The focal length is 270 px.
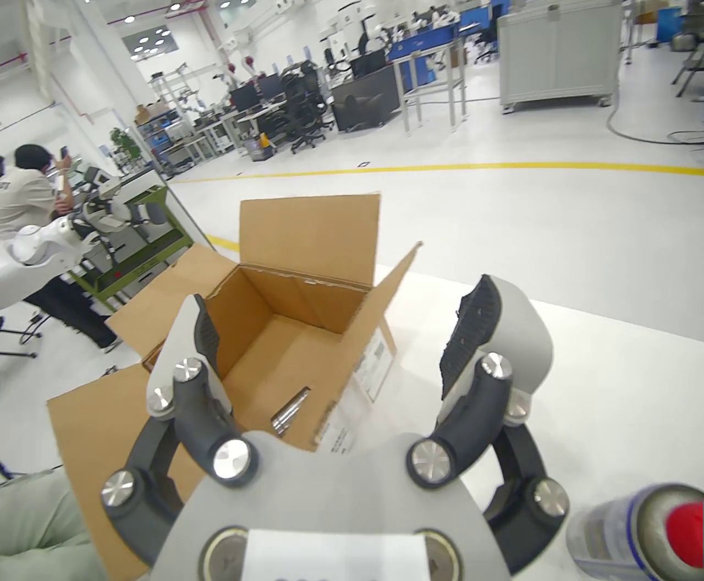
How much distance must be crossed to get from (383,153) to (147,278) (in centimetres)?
262.5

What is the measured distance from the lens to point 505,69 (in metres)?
2.446

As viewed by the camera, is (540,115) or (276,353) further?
(540,115)

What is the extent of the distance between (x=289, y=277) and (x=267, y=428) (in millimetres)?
249

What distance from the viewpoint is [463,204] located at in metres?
1.841

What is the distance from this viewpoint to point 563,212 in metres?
1.446

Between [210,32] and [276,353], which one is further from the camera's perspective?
[210,32]

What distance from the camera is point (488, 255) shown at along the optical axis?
4.730 ft

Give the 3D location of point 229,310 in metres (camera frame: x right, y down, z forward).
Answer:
(-0.218, 0.061, 0.508)

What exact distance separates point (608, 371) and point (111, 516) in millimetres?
485

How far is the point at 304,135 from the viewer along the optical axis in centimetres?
427.2

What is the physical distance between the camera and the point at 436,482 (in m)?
0.052

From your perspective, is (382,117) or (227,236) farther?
(382,117)

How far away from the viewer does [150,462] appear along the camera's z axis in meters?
0.066

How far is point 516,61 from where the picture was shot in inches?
92.47

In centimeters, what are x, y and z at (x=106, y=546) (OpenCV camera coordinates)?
(-17.6, 20.1, 16.9)

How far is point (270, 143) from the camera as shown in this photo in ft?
14.476

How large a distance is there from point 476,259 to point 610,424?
1284 mm

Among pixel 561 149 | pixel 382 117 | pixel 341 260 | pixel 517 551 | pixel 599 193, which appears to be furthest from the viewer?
pixel 382 117

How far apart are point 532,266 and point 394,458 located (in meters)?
1.554

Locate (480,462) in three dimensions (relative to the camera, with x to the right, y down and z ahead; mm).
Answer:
(169, 223, 303)

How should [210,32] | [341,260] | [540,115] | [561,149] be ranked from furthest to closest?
[210,32] → [540,115] → [561,149] → [341,260]

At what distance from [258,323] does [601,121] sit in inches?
122.71
